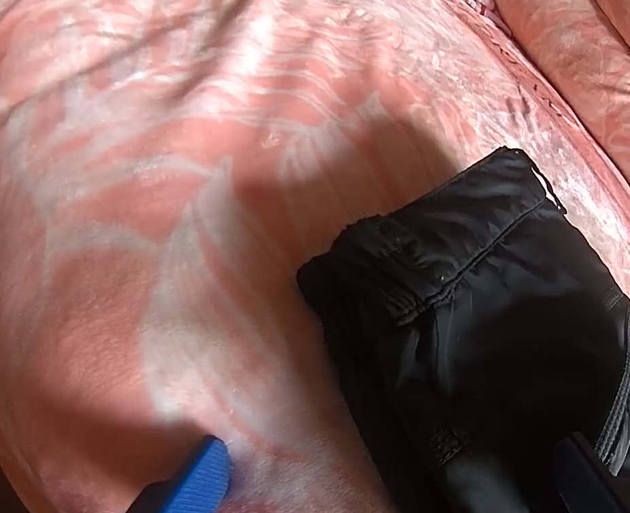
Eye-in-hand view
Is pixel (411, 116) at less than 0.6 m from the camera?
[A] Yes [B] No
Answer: [A] Yes
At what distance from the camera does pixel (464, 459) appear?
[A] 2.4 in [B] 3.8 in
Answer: [B] 3.8 in
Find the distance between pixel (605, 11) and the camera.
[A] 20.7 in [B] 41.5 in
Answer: [A] 20.7 in
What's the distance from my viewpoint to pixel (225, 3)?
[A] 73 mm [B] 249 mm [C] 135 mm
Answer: [B] 249 mm
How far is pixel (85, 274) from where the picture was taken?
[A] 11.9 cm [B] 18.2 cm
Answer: [A] 11.9 cm
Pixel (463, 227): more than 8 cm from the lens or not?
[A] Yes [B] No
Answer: [A] Yes
